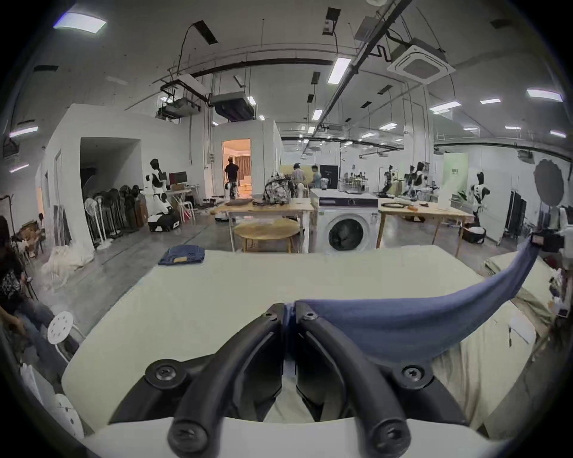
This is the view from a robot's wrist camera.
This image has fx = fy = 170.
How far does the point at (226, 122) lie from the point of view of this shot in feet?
17.8
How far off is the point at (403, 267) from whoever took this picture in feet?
2.7
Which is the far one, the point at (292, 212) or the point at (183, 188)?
point at (183, 188)
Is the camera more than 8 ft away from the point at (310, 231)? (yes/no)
No.
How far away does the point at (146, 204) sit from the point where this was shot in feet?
11.7
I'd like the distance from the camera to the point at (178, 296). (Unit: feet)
1.9
